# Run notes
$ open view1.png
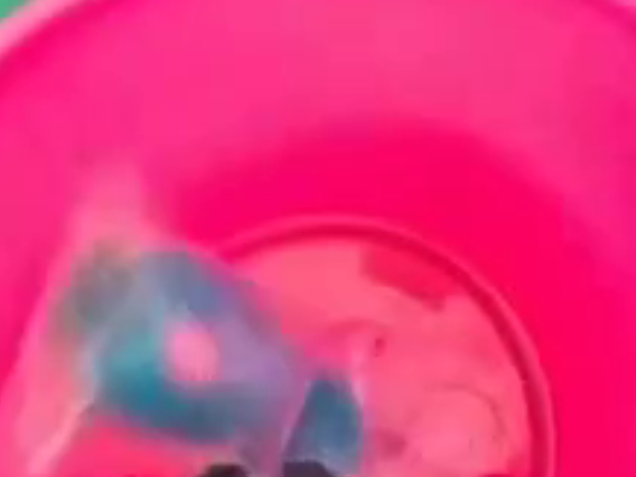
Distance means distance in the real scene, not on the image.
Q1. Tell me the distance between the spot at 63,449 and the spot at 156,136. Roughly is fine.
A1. 5 centimeters

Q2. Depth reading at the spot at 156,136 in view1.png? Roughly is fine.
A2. 15 centimeters

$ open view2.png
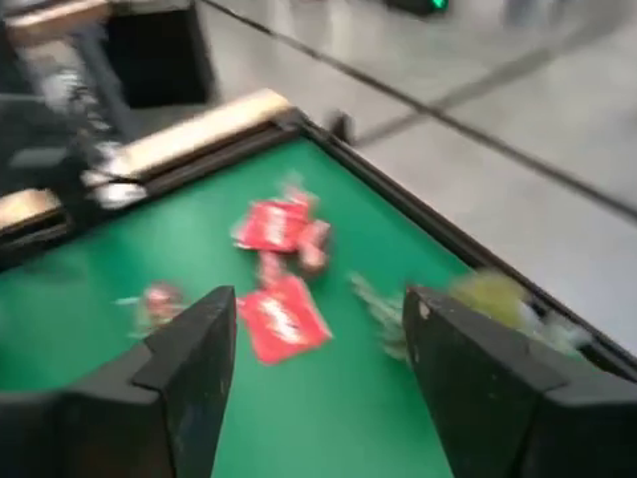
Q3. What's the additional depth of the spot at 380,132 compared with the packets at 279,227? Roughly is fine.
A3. 168 centimeters

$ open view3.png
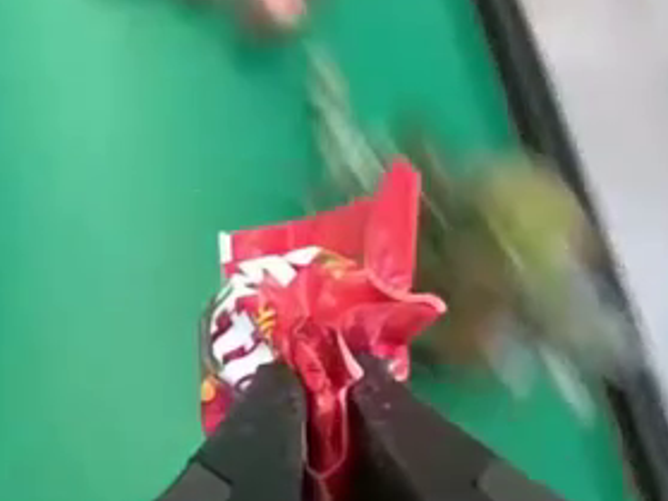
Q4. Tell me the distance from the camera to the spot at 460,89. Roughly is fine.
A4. 48 centimeters

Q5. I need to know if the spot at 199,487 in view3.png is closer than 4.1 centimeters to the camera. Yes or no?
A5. no

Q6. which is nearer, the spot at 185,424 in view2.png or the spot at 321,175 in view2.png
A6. the spot at 185,424 in view2.png

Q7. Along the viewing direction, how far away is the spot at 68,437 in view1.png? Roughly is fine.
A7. 15 centimeters

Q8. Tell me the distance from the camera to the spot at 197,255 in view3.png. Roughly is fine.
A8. 38 centimeters

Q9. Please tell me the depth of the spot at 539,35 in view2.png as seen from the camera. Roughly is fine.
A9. 277 centimeters

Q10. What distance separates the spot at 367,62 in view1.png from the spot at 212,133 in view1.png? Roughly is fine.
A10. 3 centimeters

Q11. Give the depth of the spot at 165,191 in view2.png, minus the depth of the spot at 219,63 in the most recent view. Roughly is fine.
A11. 20 centimeters

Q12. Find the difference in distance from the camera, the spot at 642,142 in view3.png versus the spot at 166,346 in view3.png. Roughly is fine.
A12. 133 centimeters

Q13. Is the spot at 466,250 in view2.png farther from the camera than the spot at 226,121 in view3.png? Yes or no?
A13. yes

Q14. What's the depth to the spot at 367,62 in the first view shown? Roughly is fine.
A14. 15 centimeters

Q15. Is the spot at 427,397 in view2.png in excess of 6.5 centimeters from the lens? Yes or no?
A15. yes

